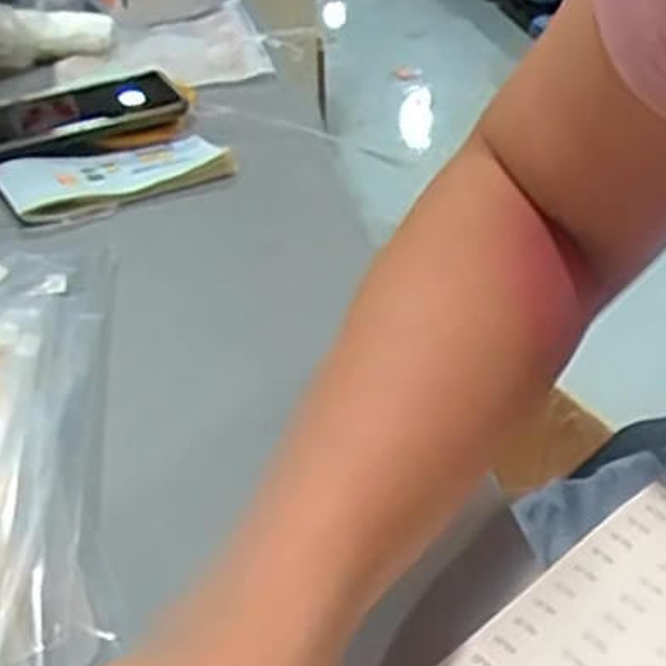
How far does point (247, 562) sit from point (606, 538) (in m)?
0.152

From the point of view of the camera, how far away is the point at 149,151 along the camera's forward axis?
0.663m

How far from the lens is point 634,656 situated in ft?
1.010

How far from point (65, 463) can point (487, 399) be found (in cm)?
18.6

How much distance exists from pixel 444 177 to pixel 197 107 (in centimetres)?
38.5

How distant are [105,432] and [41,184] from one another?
244 mm

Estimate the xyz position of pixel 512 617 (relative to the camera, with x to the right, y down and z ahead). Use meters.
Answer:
(0.059, 0.093, 0.326)

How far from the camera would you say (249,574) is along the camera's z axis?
9.62 inches

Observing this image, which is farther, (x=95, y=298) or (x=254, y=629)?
(x=95, y=298)

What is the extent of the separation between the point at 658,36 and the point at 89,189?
41.9 cm

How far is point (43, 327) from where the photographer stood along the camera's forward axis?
19.26 inches

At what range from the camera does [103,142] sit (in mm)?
665

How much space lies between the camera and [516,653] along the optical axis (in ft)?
1.034

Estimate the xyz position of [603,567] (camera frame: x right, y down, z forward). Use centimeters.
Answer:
(9.1, 7.9, 33.6)

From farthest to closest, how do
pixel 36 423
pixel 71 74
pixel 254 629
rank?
pixel 71 74, pixel 36 423, pixel 254 629

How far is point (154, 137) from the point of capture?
2.216 feet

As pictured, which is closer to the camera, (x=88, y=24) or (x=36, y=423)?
(x=36, y=423)

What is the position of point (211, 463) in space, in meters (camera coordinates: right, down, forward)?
(-0.052, 0.056, 0.426)

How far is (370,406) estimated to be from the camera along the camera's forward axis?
0.921 feet

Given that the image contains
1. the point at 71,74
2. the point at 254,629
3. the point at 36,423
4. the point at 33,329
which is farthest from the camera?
the point at 71,74

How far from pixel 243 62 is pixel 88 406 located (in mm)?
435

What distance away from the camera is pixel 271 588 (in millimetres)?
239
